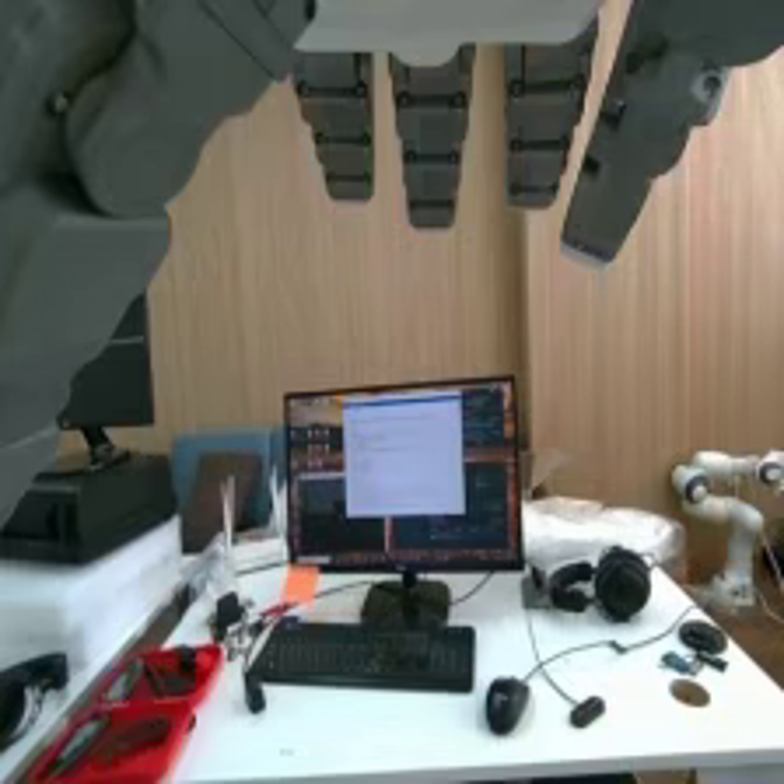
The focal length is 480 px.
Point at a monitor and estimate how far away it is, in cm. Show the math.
Location: (421, 477)
Edge pixels: (287, 503), (518, 497)
Apparent size = √((518 − 287)² + (503 − 497)²) = 231 px
Actual size ≈ 52.7 cm
Depth = focal length × actual size / apparent size = 480 × 52.7 / 231 = 109.5 cm
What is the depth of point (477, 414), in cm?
105.3
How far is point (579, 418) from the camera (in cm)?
247.1
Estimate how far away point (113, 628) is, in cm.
107.1
